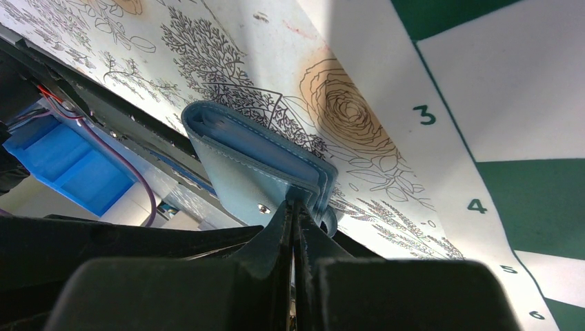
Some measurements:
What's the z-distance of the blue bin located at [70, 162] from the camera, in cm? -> 63.1 cm.
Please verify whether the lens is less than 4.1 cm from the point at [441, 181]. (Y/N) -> N.
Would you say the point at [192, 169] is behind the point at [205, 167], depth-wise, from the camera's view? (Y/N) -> Y.
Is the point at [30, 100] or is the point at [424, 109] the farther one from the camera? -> The point at [30, 100].
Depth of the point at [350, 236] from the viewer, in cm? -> 18.1 cm.
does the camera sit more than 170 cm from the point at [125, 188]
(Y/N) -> N.
